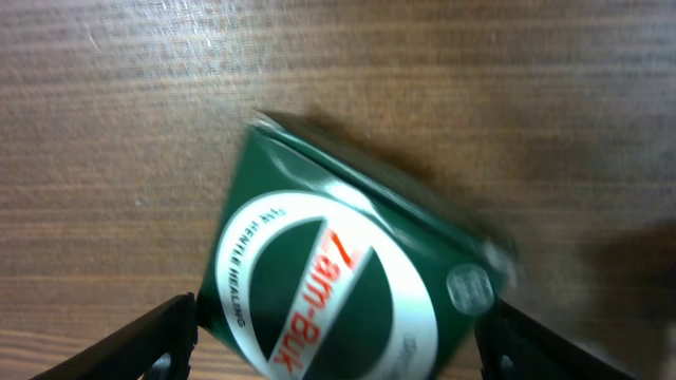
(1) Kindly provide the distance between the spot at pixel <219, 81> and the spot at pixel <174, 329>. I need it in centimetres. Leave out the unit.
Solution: 6.8
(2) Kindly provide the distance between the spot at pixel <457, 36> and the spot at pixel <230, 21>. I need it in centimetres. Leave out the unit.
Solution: 6.1
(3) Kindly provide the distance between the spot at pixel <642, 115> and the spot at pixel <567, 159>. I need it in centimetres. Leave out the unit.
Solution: 2.1
